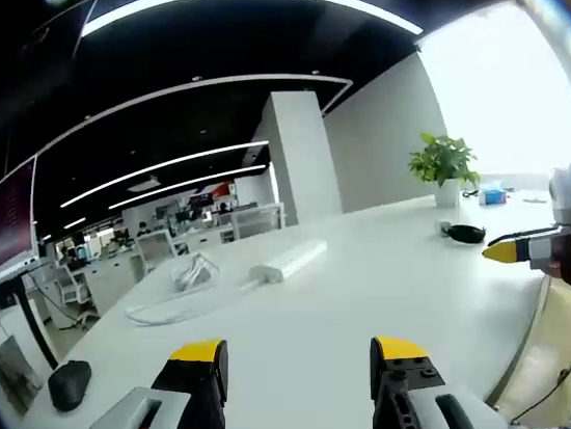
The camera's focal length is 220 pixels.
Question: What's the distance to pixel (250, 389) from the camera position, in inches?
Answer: 5.6in.

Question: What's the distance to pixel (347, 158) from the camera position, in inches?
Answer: 145.3in.

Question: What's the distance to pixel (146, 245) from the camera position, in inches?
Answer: 79.7in.

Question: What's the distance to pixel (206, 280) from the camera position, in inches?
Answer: 18.1in.

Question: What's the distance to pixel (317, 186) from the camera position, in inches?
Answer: 121.0in.

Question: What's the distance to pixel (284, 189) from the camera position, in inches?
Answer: 125.5in.

